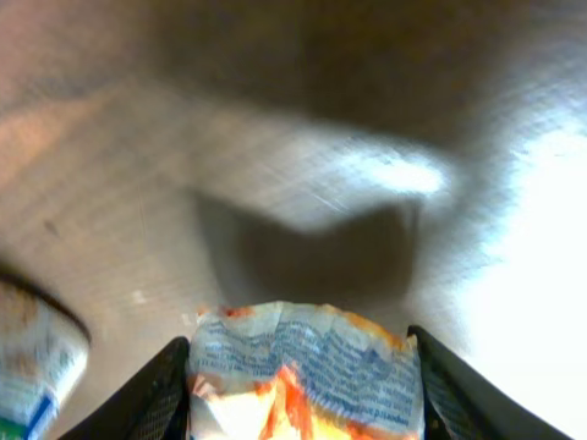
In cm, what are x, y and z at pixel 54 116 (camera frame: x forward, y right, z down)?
(8.6, -5.3, -2.3)

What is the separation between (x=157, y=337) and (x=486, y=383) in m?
0.120

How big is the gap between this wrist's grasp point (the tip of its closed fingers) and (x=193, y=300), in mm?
44

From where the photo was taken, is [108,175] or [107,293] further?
[107,293]

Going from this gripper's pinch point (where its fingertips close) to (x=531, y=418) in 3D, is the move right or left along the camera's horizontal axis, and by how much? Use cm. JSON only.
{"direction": "right", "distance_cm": 3.7}

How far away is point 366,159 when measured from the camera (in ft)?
0.245

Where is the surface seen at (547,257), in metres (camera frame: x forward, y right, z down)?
(0.080, 0.051, 0.008)

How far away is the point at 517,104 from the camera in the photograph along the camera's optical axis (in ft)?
0.201

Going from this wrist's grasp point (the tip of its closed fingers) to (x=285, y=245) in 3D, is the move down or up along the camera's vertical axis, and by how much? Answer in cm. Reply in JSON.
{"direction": "up", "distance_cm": 2.8}

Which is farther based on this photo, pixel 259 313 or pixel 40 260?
pixel 40 260

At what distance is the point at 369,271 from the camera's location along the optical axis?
9.6 cm

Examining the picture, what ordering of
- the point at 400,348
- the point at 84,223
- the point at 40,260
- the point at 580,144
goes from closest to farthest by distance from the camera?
1. the point at 580,144
2. the point at 400,348
3. the point at 84,223
4. the point at 40,260

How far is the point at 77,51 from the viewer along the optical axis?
7.4 cm

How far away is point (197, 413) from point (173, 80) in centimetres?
6.4

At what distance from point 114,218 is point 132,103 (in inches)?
1.53

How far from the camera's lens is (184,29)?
0.066 metres

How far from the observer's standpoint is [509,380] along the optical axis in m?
0.113

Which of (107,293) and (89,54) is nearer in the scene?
(89,54)

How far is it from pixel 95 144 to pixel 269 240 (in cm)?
4.5

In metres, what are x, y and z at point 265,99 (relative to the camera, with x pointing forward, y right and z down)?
(0.071, -0.005, -0.022)

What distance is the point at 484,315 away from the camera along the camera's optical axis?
0.097 meters

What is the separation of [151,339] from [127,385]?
0.088 m

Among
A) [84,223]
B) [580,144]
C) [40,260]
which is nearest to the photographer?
[580,144]

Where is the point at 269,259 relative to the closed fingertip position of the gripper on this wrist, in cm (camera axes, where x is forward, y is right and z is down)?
(0.7, -0.5, -2.4)

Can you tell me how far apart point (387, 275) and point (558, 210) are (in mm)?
38

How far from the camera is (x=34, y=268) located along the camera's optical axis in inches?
5.39

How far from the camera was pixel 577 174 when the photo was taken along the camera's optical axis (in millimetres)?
66
